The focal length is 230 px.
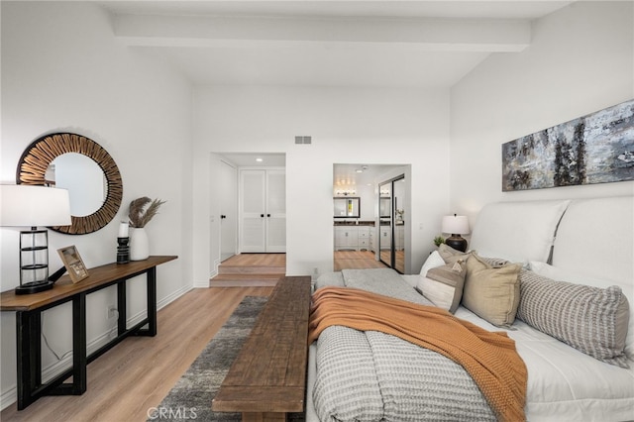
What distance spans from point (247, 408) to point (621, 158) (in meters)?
2.65

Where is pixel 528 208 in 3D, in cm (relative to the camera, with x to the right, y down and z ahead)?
(185, -2, 204)

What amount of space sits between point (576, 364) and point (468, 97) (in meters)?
3.25

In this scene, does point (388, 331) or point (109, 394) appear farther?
point (109, 394)

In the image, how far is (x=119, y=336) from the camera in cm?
210

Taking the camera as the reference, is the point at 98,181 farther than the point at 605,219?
Yes

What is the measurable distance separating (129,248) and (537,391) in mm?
3106

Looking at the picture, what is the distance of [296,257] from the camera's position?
147 inches

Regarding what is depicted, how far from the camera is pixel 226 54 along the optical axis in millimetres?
2900

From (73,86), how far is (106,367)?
2.26 m

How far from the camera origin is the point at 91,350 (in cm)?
201

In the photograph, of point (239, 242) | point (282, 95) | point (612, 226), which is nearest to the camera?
point (612, 226)

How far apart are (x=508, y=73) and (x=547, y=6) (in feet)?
1.87

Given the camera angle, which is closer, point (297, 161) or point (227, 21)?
point (227, 21)

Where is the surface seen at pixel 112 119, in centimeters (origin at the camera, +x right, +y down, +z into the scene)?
(-197, -88, 225)

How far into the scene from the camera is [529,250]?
1904 mm

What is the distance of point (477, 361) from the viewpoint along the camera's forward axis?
1063mm

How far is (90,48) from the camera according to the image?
2037 millimetres

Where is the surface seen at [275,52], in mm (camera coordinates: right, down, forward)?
(-499, -1929, 2836)

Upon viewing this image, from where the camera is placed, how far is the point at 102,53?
7.06 feet

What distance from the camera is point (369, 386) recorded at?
965mm

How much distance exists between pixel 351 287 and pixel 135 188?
2.50 m

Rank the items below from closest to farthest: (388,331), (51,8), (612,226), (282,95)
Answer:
(388,331) → (612,226) → (51,8) → (282,95)
